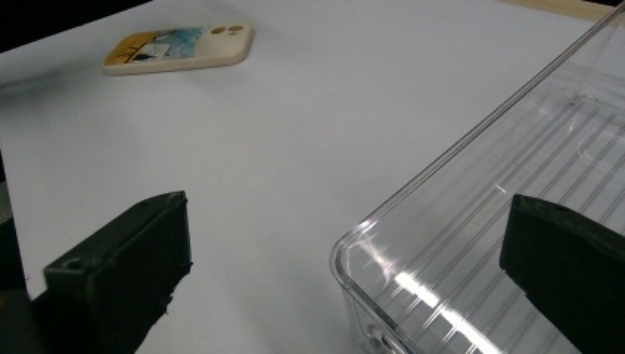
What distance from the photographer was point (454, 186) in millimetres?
205

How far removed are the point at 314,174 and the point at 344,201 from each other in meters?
0.03

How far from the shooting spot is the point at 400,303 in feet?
0.54

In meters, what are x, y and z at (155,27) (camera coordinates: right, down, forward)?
(-0.219, -0.209, 0.445)

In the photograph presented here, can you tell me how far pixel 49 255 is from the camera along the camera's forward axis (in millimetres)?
214

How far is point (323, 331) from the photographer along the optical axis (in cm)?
16.0

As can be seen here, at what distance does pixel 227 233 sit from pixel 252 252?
0.02m

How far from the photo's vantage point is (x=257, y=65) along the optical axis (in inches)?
13.21

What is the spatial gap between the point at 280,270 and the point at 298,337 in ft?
0.12

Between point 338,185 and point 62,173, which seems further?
point 62,173

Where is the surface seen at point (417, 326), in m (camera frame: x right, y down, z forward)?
(0.052, 0.073, 0.155)

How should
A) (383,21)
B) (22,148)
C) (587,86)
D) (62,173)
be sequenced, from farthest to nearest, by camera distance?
(383,21) > (22,148) > (62,173) > (587,86)

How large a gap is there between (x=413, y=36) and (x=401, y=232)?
0.764 ft

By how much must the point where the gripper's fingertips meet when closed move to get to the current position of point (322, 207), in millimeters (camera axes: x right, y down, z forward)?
(-2, 13, 97)

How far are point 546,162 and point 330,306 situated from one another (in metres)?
0.17

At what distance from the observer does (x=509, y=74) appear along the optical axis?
0.884 ft

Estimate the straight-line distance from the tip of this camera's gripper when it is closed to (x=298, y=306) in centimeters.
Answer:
8.6

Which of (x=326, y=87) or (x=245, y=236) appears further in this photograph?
(x=326, y=87)

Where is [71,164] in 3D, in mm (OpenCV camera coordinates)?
(-207, -11, 273)

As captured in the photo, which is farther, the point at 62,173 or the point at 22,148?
the point at 22,148

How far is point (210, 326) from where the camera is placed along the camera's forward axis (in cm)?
16.9

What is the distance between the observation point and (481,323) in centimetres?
15.2

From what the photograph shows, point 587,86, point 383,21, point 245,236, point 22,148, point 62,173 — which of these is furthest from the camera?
point 383,21

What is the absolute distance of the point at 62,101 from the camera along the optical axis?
0.35 meters

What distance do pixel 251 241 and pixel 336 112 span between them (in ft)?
0.42

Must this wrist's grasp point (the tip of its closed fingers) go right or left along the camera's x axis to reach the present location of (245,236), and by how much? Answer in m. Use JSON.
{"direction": "left", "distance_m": 0.051}

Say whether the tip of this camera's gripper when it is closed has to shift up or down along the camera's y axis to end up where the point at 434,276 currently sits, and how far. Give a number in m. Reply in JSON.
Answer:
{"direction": "down", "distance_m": 0.047}
